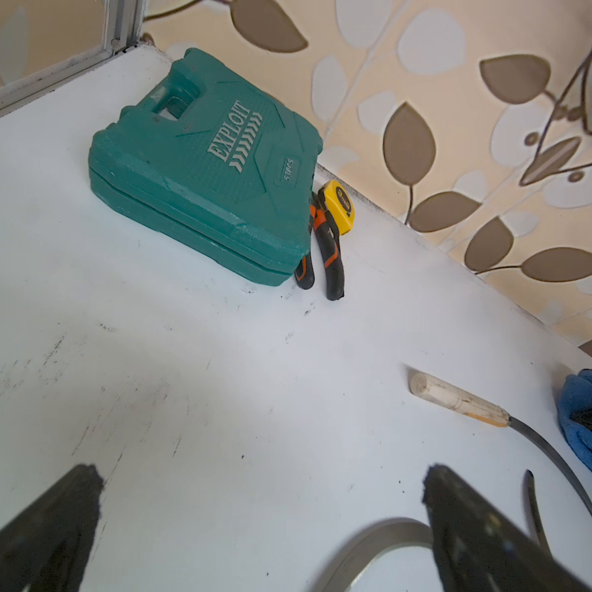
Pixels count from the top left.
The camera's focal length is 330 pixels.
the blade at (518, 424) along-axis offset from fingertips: 0.226 m
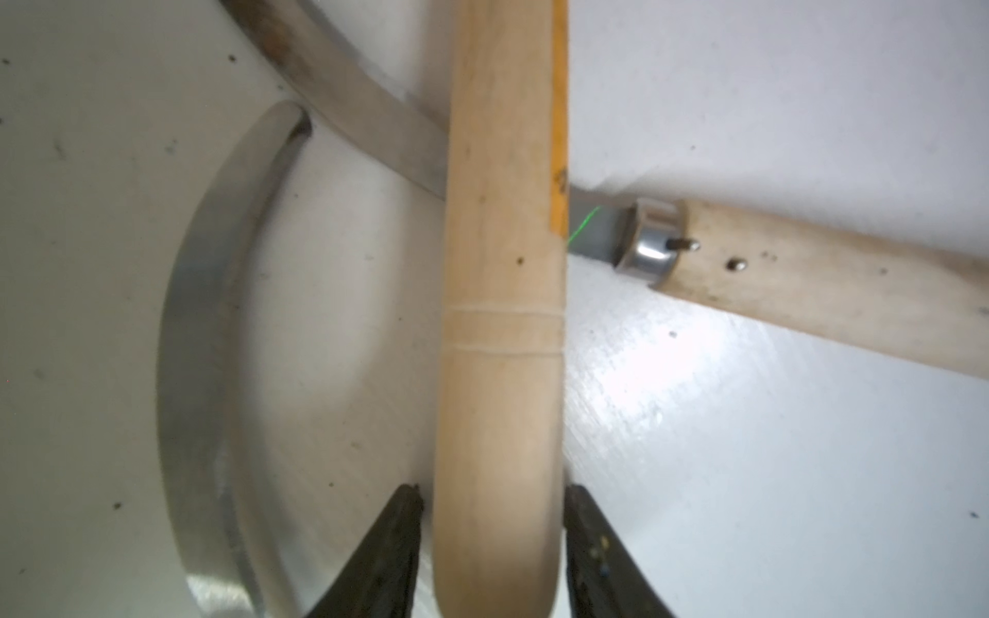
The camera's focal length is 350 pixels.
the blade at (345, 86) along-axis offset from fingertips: 0.031 m
